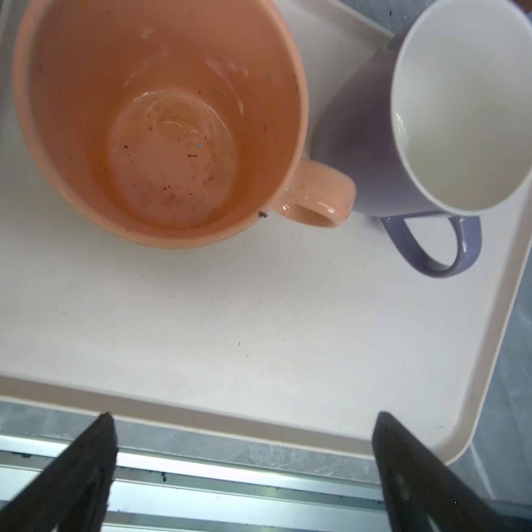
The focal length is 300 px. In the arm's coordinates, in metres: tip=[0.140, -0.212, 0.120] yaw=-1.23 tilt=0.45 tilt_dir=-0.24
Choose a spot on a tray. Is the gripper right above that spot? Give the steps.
Tray: pixel (88, 331)
Going straight down, the gripper lands at: (201, 327)
Gap right in the picture ≈ -0.068 m
Gap up in the picture ≈ 0.002 m
Picture right, in the arm's axes = (cos(yaw), sin(yaw)) = (cos(-1.23), sin(-1.23)) = (0.334, -0.942)
Picture up, in the arm's axes = (-sin(yaw), cos(yaw)) = (0.942, 0.334)
Move = gap right · picture right + gap up · picture up = -0.068 · (0.334, -0.942) + 0.002 · (0.942, 0.334) = (-0.021, 0.065) m
New position = tip + move = (0.140, -0.212) + (-0.021, 0.065) = (0.119, -0.147) m
Length of the move = √((-0.021)² + 0.065²) = 0.068 m
Lined up (within 0.02 m)? 0.068 ≥ 0.02, so no
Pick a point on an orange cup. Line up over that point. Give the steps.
Orange cup: pixel (153, 115)
Going straight down, the gripper lands at: (201, 327)
Gap right in the picture ≈ -0.025 m
Gap up in the picture ≈ 0.120 m
Picture right, in the arm's axes = (cos(yaw), sin(yaw)) = (cos(-1.23), sin(-1.23)) = (0.334, -0.942)
Picture up, in the arm's axes = (-sin(yaw), cos(yaw)) = (0.942, 0.334)
Move = gap right · picture right + gap up · picture up = -0.025 · (0.334, -0.942) + 0.120 · (0.942, 0.334) = (0.105, 0.064) m
New position = tip + move = (0.140, -0.212) + (0.105, 0.064) = (0.245, -0.148) m
Length of the move = √(0.105² + 0.064²) = 0.123 m
Lined up before the move (within 0.02 m)? 0.123 ≥ 0.02, so no
